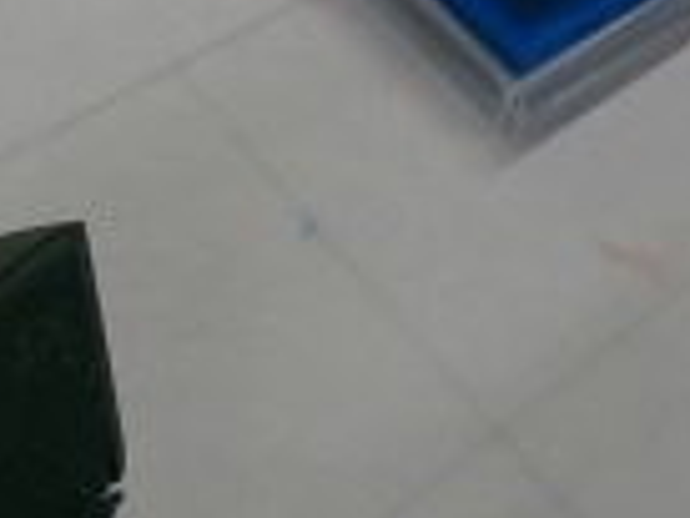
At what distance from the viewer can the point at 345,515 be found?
170 millimetres

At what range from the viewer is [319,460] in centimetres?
17.5

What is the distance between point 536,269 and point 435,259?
0.018m

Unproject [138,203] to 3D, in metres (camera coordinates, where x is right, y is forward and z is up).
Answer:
(-0.034, 0.201, 0.009)

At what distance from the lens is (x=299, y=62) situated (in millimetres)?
217

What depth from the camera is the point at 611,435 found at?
0.572 ft

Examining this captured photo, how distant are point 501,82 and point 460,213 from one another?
25mm

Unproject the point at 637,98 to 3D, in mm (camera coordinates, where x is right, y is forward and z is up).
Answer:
(57, 210, 32)

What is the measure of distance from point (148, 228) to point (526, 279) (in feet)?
0.213

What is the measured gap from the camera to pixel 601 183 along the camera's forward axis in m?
0.200

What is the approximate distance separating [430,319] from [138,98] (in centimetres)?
6.9

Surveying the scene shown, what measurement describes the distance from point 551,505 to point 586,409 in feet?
0.059

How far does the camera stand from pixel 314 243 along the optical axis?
19.6cm

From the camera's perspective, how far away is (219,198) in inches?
7.94

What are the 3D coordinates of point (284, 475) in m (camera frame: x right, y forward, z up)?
(-0.009, 0.174, -0.034)

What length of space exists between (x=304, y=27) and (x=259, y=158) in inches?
1.24

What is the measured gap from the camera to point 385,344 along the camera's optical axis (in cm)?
18.5

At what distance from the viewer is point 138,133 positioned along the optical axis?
8.24 inches
